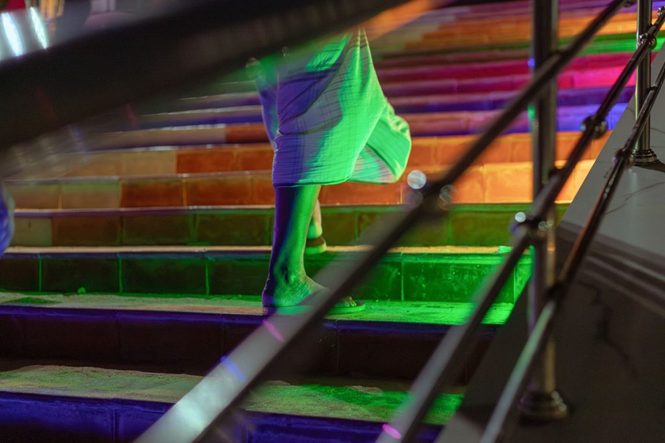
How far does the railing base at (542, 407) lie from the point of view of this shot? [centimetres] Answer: I'd say 199.5 centimetres.
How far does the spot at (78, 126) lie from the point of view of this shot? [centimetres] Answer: I'd say 130.6 centimetres.
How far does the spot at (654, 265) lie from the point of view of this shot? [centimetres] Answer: I'd say 231.2 centimetres.
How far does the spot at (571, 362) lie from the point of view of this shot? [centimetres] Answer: I'd say 210.6 centimetres.
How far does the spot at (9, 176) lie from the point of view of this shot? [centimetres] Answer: I'd say 128.9 centimetres.
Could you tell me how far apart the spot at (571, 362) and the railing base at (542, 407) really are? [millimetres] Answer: My estimate is 153 millimetres.
